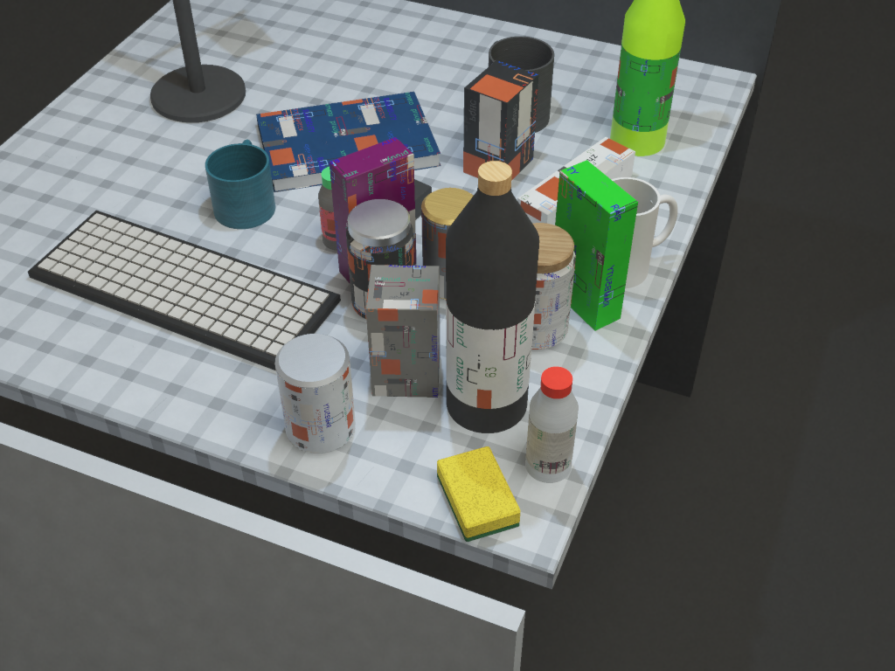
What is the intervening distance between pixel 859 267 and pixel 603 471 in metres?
0.826

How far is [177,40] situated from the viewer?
1.748m

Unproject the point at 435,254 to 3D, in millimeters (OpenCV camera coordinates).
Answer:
(-13, -92, 1288)

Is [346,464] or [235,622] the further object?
[346,464]

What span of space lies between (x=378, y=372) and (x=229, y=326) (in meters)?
0.200

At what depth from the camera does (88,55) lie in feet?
10.044

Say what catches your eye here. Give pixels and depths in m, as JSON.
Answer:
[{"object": "keyboard", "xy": [184, 287], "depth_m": 1.328}, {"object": "box", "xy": [596, 240], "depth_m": 1.220}]

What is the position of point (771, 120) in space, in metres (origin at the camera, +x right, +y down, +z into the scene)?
(0.816, -0.543, 2.845)

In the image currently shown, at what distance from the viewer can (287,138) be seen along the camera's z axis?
1531 mm

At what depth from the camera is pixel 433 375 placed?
1203 millimetres

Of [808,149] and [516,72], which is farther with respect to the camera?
[808,149]

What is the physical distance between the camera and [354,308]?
131.5 centimetres

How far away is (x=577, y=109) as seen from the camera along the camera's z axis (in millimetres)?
1615

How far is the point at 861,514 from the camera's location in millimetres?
1996

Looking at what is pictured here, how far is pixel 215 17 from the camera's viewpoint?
1796 mm

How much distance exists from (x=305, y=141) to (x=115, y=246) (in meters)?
0.302

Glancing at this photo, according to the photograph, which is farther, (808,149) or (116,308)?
(808,149)

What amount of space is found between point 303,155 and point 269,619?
2.249 feet
